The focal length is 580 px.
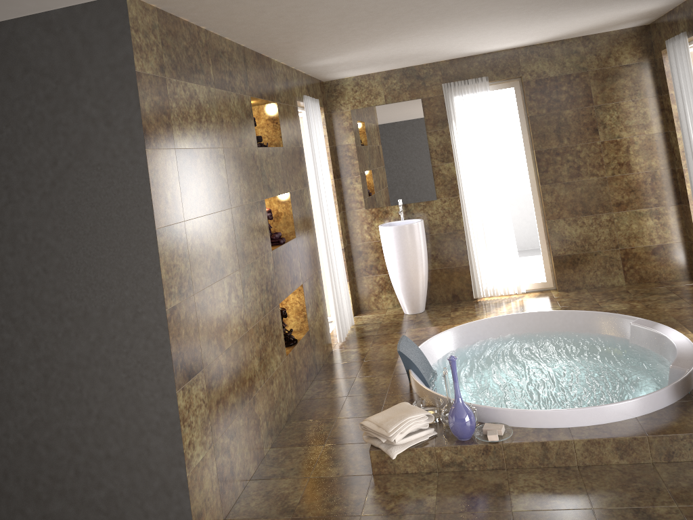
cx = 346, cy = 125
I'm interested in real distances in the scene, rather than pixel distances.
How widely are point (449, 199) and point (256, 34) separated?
314 centimetres

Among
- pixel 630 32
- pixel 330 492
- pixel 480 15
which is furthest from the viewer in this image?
pixel 630 32

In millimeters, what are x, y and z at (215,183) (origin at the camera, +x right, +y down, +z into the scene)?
(-733, 327, 3274)

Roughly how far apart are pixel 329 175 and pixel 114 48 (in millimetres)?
3338

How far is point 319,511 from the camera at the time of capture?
8.98ft

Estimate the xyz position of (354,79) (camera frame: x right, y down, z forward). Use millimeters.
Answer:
(84, -497, 6339)

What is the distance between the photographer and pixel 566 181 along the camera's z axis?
5.88 meters

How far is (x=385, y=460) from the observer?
2976 mm

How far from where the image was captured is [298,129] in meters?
5.12

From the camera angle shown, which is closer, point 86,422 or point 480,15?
point 86,422

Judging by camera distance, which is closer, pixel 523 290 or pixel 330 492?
pixel 330 492

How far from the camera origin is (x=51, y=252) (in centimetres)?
269

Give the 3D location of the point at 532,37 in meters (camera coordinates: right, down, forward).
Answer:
(1.77, -0.83, 5.54)

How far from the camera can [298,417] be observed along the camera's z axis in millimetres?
3807

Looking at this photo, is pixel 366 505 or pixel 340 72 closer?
pixel 366 505

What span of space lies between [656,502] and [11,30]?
354 cm

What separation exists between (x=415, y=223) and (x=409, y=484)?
10.0ft

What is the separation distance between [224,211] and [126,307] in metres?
0.84

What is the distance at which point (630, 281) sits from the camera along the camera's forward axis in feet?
18.8

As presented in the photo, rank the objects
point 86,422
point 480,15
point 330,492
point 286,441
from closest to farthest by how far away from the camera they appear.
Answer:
point 86,422, point 330,492, point 286,441, point 480,15

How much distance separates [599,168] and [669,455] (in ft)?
11.3

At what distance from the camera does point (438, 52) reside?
220 inches

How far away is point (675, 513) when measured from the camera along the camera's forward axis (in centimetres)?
236
